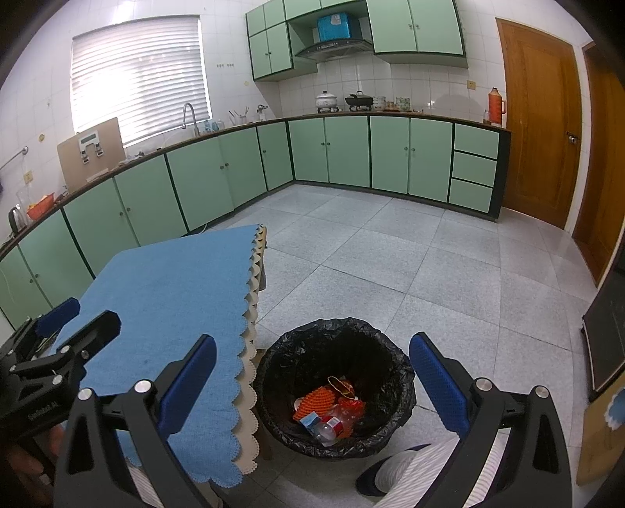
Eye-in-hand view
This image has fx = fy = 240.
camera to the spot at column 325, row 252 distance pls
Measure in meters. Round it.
1.4 meters.
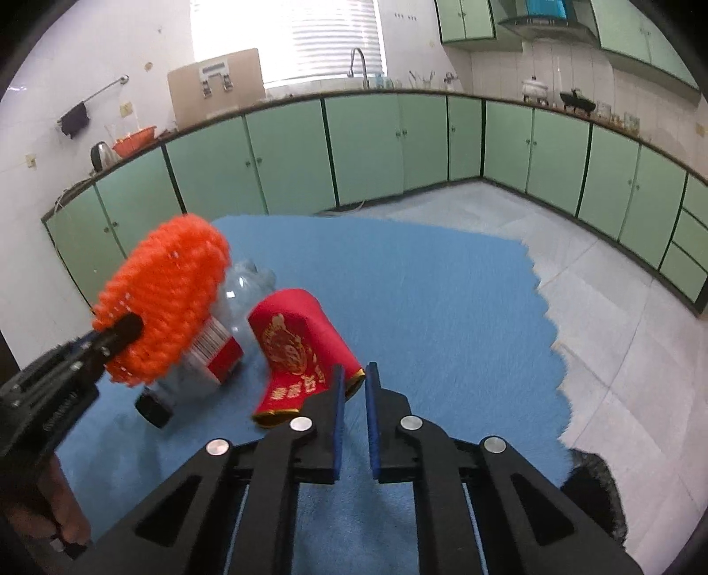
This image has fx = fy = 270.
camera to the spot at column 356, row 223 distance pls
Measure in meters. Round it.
0.4 meters.
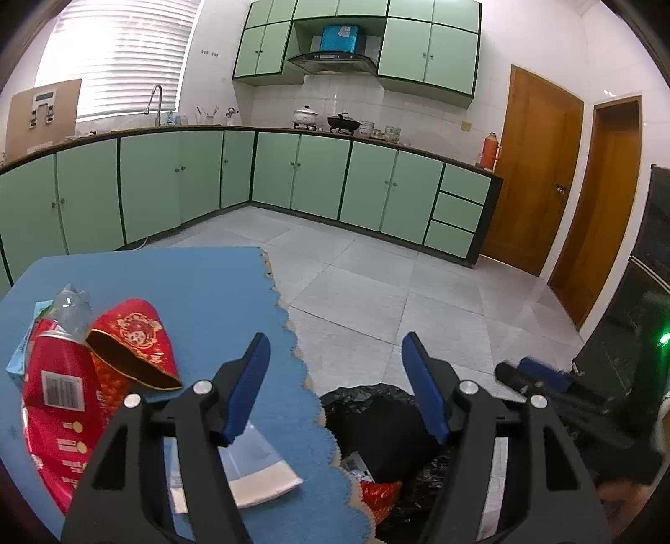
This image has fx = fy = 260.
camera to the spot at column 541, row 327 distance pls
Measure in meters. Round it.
1.3 meters.
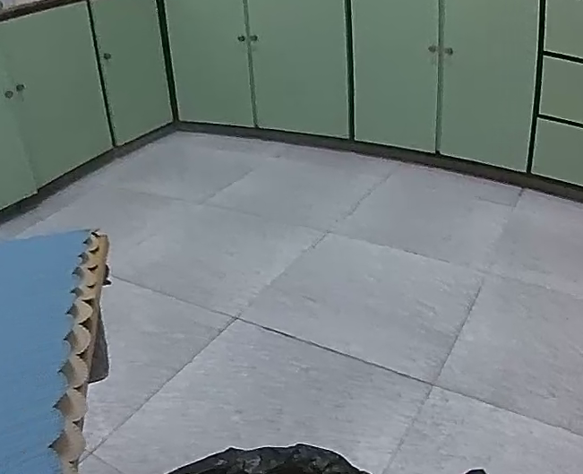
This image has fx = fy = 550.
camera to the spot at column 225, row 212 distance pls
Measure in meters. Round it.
1.8 meters.
